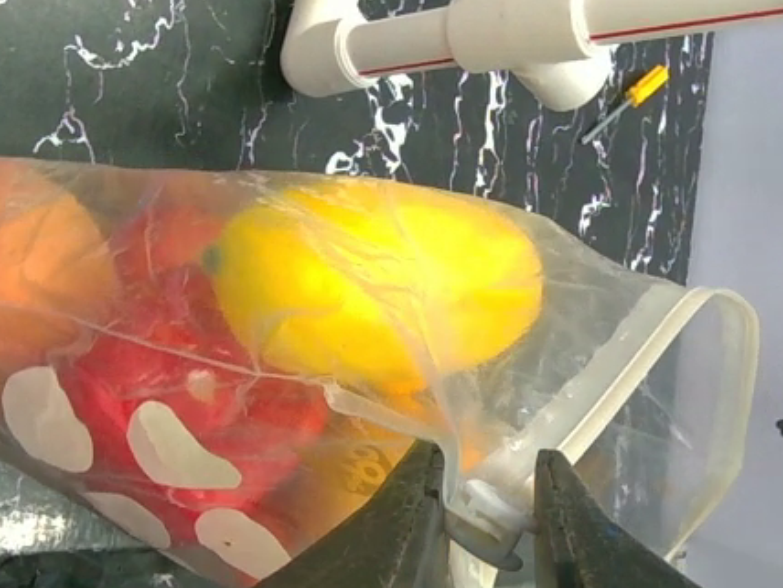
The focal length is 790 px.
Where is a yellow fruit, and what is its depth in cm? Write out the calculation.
Position in the image: (374, 275)
Edges: (216, 252), (537, 316)
Apparent size = sqrt((537 - 216)^2 + (316 - 252)^2) = 327 px
Actual size ≈ 7.4 cm
Distance = focal length * actual size / apparent size = 790 * 7.4 / 327 = 17.9 cm
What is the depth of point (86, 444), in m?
0.183
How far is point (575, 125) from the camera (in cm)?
65.8
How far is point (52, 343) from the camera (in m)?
0.188
